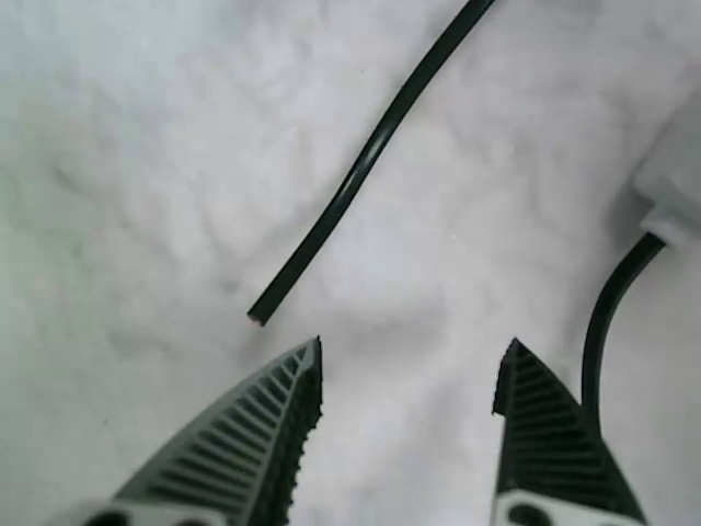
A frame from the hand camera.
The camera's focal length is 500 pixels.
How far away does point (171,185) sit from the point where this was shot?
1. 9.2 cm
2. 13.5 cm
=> 2.
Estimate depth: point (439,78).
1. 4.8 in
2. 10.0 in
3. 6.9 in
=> 1.
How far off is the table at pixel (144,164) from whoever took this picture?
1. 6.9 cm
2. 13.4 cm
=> 2.
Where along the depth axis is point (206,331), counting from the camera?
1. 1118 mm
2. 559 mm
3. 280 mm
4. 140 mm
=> 4.
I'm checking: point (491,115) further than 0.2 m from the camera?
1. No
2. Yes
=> 1.
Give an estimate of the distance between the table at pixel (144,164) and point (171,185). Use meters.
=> 0.009 m
